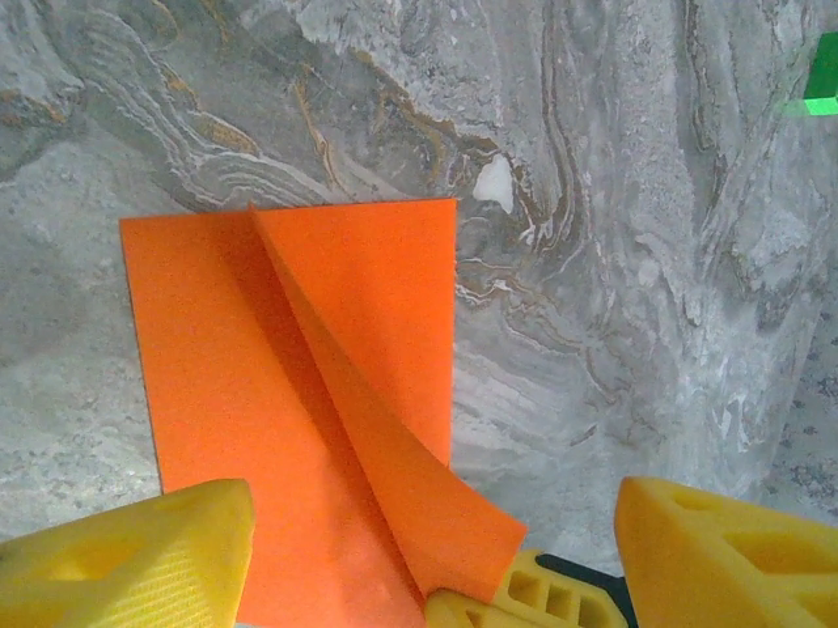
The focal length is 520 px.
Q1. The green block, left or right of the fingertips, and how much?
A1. 28.3 cm to the right

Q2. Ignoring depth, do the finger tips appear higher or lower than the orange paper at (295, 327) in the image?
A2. lower

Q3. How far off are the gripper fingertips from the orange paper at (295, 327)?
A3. 6.6 cm

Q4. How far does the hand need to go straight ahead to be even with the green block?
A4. 34.1 cm

